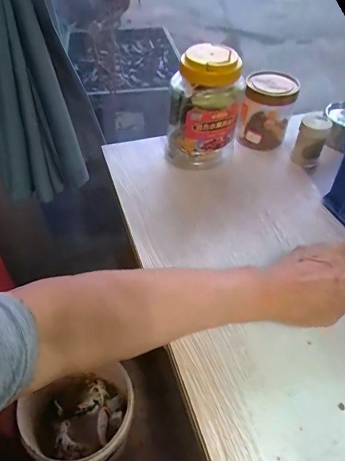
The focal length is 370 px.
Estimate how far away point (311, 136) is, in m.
0.574
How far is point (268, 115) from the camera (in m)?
0.577
